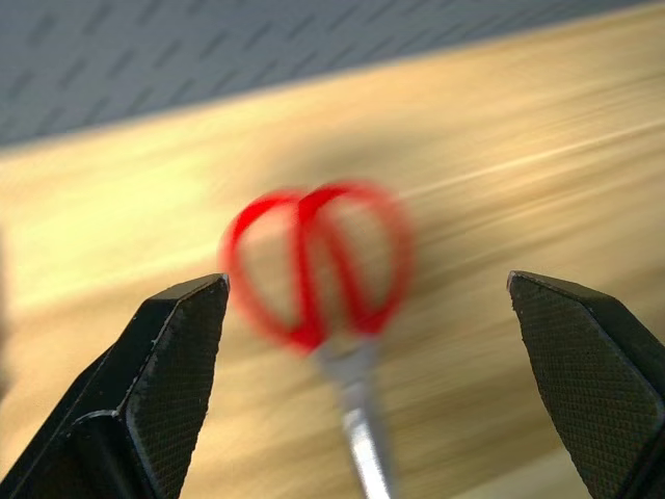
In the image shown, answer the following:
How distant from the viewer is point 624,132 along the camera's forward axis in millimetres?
256

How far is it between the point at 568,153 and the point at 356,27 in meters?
0.161

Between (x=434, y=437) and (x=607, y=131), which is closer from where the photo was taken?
(x=434, y=437)

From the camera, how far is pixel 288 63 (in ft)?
0.929

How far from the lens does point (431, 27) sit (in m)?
0.295

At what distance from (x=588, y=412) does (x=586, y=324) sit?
16mm

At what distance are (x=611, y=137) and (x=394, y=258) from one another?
0.545 feet

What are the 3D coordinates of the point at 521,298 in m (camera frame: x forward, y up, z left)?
(0.100, -0.012, -0.047)

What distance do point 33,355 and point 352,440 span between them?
15.7 cm

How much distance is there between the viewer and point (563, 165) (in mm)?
244

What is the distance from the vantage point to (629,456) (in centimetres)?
6.3

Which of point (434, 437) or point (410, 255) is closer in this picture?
point (434, 437)

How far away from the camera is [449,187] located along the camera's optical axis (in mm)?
236

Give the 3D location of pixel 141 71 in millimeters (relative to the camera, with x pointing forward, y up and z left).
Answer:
(257, 115, 120)

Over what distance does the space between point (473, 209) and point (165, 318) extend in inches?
7.70

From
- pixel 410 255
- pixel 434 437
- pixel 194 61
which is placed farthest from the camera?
pixel 194 61

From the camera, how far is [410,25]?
28.9cm

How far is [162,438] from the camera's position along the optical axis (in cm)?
6.6

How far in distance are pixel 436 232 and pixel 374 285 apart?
47mm

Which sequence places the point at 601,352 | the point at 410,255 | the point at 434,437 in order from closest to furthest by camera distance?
1. the point at 601,352
2. the point at 434,437
3. the point at 410,255

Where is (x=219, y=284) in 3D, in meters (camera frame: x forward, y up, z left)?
(0.097, -0.008, 0.026)

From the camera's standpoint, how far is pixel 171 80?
0.883 feet
